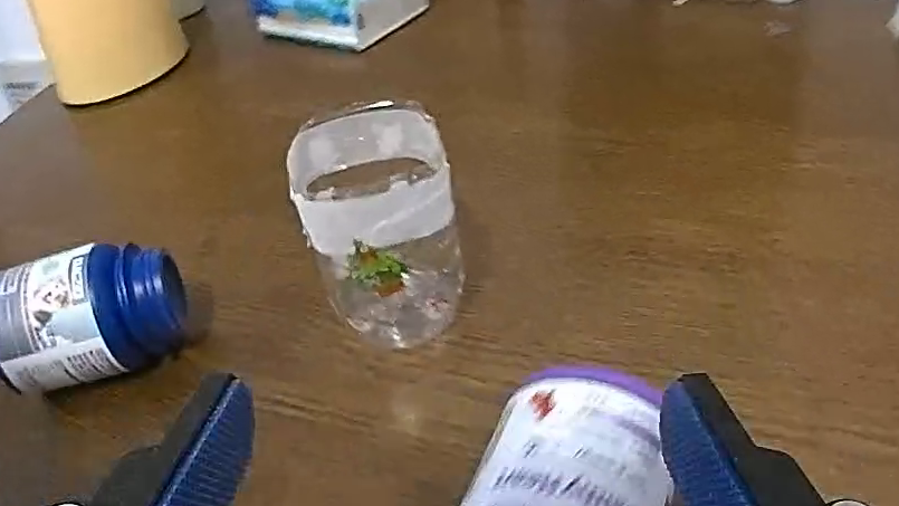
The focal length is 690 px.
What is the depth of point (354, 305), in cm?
28.8
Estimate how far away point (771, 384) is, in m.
0.262
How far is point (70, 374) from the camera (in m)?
0.278
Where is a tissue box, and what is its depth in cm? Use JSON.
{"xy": [322, 1], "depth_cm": 56.7}
